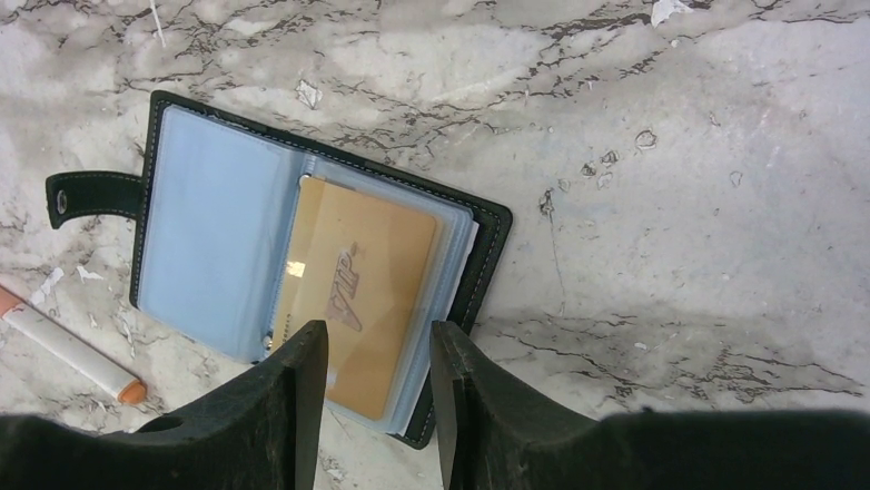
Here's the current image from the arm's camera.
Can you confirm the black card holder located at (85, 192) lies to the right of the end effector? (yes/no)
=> no
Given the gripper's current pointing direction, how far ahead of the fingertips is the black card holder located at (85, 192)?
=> Roughly 3.1 in.
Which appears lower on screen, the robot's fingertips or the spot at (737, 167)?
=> The robot's fingertips.
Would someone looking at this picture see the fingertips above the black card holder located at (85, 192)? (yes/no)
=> No.
